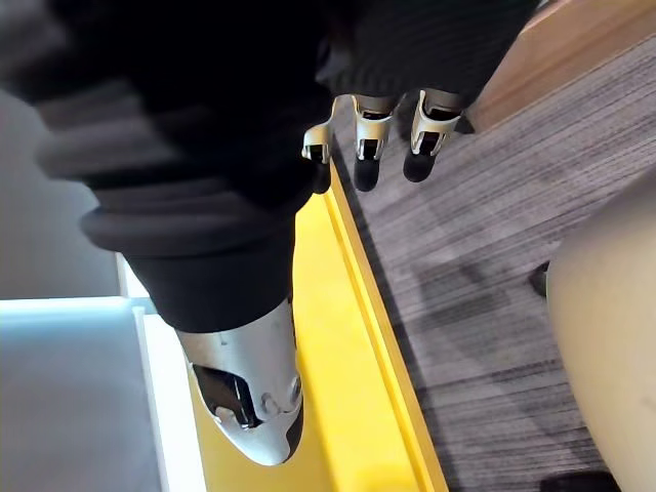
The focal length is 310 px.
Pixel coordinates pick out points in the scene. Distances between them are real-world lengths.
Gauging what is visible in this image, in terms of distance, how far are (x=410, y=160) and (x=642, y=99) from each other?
0.53 m

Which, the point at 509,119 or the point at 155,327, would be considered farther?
the point at 155,327

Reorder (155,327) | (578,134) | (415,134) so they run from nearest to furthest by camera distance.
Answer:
1. (415,134)
2. (578,134)
3. (155,327)

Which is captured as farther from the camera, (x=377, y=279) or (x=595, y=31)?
(x=377, y=279)

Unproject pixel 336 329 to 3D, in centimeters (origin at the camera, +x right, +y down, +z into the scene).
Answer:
(2.3, 10.7, 46.7)

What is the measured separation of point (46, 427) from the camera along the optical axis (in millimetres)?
638

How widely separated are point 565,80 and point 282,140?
66.1cm

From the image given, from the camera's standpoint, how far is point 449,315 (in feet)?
1.95

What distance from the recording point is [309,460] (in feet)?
1.52

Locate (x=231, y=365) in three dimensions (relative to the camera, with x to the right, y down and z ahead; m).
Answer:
(-0.018, 0.021, 0.060)

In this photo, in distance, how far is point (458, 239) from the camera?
59.0 cm

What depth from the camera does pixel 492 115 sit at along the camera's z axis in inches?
20.96

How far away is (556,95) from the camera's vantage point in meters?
0.51

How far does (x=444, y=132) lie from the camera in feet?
0.49

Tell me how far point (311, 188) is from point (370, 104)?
0.334 feet

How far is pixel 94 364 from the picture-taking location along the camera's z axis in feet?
2.56

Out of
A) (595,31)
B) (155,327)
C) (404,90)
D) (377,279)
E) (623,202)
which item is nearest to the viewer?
(404,90)

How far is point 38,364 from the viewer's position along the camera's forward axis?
2.271 ft

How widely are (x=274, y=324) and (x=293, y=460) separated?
50.8cm

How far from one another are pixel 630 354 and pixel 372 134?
0.14 metres

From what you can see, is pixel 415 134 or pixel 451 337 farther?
pixel 451 337

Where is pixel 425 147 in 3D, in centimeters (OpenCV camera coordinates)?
(5.4, -5.8, 16.2)

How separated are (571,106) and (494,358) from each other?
438mm
